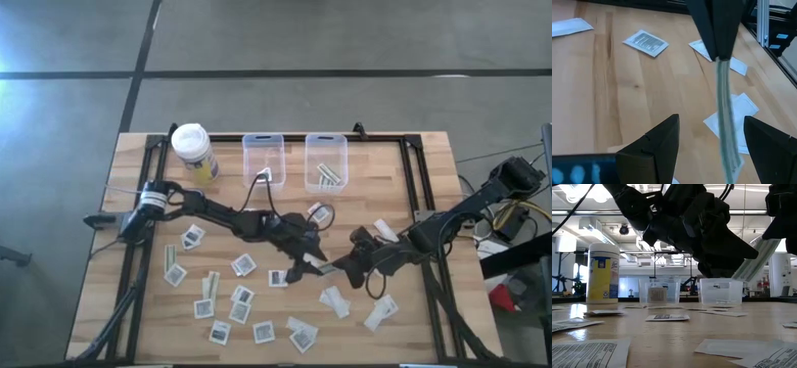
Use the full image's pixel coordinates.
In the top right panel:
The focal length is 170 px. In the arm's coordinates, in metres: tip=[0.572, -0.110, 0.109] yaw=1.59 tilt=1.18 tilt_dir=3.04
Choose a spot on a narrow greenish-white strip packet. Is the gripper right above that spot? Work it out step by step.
Narrow greenish-white strip packet: at (725, 115)
Going straight down, the gripper lands at: (714, 122)
Error right in the picture: about 0.002 m
Error up in the picture: about -0.006 m (as if seen from straight overhead; perspective puts the point's pixel above the landing spot)
Picture right, in the arm's axes = (cos(yaw), sin(yaw)) = (cos(1.59), sin(1.59)) = (-0.019, 1.000)
Picture up, in the arm's axes = (-sin(yaw), cos(yaw)) = (-1.000, -0.019)
Move = error right * picture right + error up * picture up = 0.002 * (-0.019, 1.000) + (-0.006) * (-1.000, -0.019) = (0.006, 0.002) m
New position = tip + move = (0.572, -0.110) + (0.006, 0.002) = (0.578, -0.108) m
Distance to move = sqrt(0.006^2 + 0.002^2) = 0.006 m
Lined up (within 0.02 m)? 0.006 < 0.02, so yes
